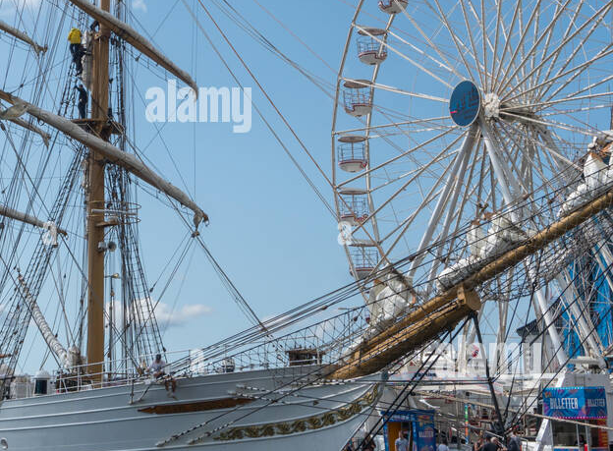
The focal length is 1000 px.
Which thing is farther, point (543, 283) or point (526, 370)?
point (526, 370)

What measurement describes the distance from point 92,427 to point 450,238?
992 centimetres

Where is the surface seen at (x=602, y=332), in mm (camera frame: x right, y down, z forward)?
(20626, 7406, 73891)

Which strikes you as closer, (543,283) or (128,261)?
(543,283)

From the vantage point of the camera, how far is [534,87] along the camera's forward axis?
3354 cm

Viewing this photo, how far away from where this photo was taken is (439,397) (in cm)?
3166

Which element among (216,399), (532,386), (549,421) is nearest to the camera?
(216,399)

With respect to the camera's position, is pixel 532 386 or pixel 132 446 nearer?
pixel 132 446

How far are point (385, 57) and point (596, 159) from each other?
10.3 meters

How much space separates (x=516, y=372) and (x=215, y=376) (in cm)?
1886

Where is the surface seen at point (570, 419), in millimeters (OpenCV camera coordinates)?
(7038, 5175, 28440)

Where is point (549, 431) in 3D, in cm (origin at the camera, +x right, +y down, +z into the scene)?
(682, 581, 2988)

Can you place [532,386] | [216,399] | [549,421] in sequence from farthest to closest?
1. [532,386]
2. [549,421]
3. [216,399]

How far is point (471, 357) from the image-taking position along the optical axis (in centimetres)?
3842

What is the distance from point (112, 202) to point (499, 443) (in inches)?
518

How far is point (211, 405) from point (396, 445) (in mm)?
8261

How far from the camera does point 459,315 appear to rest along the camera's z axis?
2219 cm

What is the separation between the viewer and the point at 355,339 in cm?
2363

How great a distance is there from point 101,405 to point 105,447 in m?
1.05

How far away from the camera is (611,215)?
24.2 meters

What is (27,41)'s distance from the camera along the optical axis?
146 ft

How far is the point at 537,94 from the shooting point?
111 ft

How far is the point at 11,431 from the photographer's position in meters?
26.5
